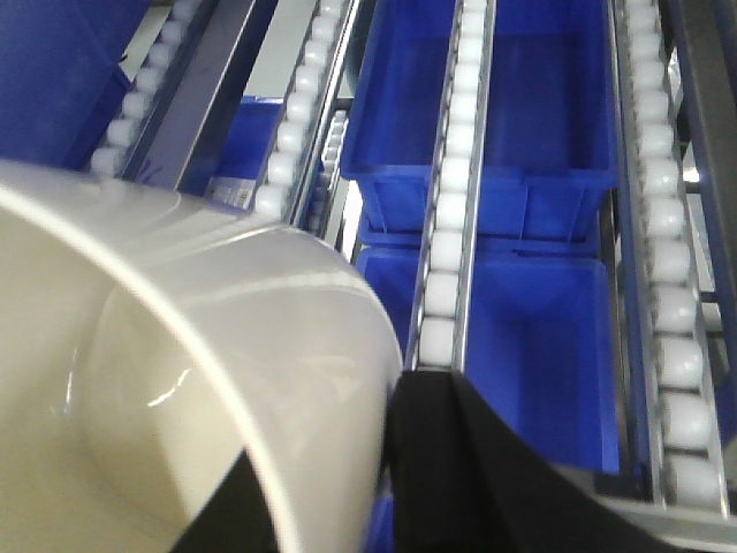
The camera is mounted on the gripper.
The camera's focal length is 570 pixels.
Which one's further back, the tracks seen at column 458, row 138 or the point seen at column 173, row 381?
the tracks

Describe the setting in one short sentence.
Blue plastic bins sit on a rack fitted with rows of white rollers.

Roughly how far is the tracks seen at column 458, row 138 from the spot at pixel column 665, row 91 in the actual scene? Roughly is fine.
7 inches

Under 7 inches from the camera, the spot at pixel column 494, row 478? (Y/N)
Y

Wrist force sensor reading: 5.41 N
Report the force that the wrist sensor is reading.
5.41 N

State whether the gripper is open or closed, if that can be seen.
It can't be told from this view.

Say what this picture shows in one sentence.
A large, off-white, hollow rounded object fills the lower left close to the camera, with a dark blurry shape beside it and blue bins among metal rails of white rollers behind.

